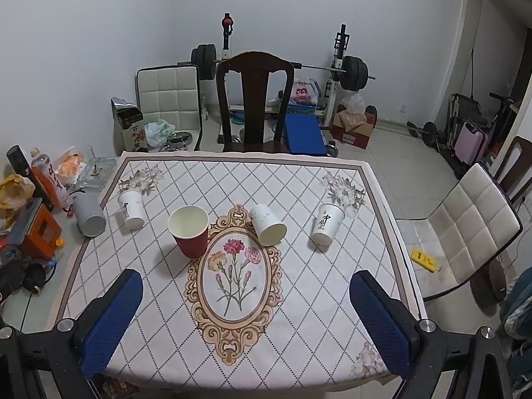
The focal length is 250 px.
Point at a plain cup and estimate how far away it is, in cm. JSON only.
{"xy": [131, 203], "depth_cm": 59.6}
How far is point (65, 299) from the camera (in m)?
0.454
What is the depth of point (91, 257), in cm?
54.3
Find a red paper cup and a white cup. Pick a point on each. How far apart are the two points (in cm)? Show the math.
Red paper cup: pixel (189, 222), depth ≈ 51.5 cm
White cup: pixel (271, 229), depth ≈ 55.3 cm
Gap across the image ≈ 17.4 cm
Depth gap = 55.3 - 51.5 = 3.8 cm
Distance = √(gap across the image² + depth gap²) = √(17.4² + 3.8²) = 17.8 cm
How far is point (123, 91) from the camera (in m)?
1.193
